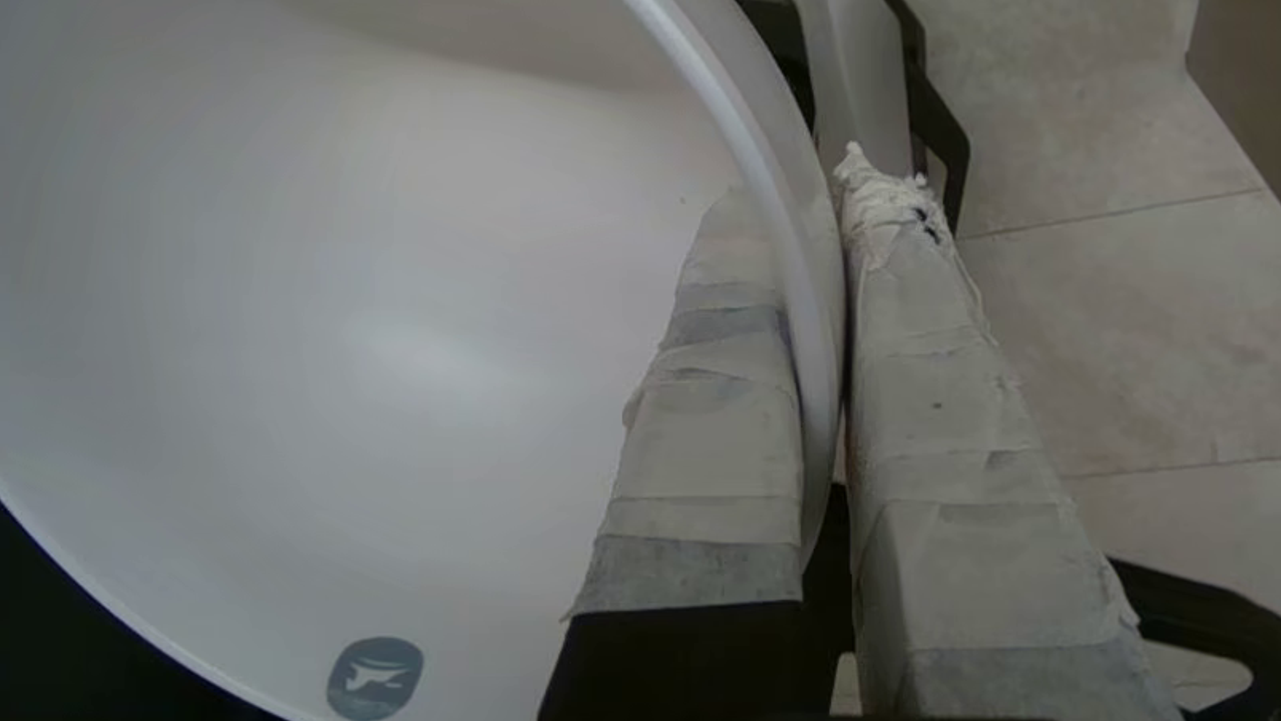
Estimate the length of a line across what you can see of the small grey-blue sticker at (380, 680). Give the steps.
Physical size ~ 1.3 cm
Opposite edges: (333, 665), (412, 691)
Size in the image = sqrt((412 - 333)**2 + (691 - 665)**2) = 83 px
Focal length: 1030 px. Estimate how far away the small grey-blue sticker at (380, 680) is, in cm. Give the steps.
Depth = focal length * physical size / size in the image = 1030 * 1.3 / 83 = 16.1 cm
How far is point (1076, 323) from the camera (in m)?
1.220
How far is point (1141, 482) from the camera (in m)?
1.274
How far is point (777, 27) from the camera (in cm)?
90.6
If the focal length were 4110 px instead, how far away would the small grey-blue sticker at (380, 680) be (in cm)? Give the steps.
Depth = focal length * physical size / size in the image = 4110 * 1.3 / 83 = 64.4 cm
